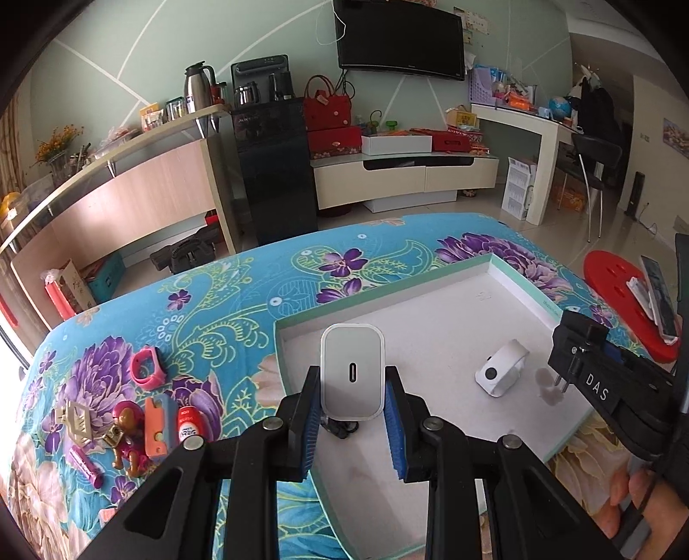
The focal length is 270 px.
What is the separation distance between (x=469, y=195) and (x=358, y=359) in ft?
6.452

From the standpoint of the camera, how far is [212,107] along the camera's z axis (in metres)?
0.587

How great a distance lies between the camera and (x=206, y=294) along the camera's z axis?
1.094 ft

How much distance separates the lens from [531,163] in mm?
1223

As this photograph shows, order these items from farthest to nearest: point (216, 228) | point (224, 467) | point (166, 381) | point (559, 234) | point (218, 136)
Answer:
1. point (559, 234)
2. point (216, 228)
3. point (218, 136)
4. point (166, 381)
5. point (224, 467)

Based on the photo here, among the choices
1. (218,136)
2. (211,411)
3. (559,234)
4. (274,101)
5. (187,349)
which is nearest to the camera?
(211,411)

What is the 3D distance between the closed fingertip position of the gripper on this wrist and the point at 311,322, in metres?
0.149

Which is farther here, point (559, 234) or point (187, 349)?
point (559, 234)

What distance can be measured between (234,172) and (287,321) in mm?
1350

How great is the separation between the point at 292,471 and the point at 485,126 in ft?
7.484

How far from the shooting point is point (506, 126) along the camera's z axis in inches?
60.43

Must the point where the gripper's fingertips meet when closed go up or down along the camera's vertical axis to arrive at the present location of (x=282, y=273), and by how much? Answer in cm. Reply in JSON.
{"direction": "up", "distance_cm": 7.6}

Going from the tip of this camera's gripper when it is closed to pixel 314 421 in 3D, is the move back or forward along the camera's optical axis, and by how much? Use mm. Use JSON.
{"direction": "back", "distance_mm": 38}

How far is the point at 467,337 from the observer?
0.256 metres

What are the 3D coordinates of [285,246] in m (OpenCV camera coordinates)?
(-0.103, -0.092, 0.408)

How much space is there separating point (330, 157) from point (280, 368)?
136.0 cm

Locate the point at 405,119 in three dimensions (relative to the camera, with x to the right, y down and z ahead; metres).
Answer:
(0.371, -1.230, 1.432)

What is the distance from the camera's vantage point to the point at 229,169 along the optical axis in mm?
1211

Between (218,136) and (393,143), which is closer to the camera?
(218,136)

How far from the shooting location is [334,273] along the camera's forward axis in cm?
35.2

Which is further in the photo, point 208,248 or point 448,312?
point 208,248

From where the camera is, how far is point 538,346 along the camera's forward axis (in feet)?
0.763

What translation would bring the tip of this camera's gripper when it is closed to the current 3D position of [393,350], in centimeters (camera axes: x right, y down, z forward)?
(4.4, 1.1, 12.4)

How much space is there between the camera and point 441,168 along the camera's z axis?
1363mm

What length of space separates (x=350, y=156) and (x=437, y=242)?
114.5 centimetres

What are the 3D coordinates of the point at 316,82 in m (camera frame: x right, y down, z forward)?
(-0.184, -1.220, 1.075)

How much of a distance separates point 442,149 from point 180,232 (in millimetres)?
1695
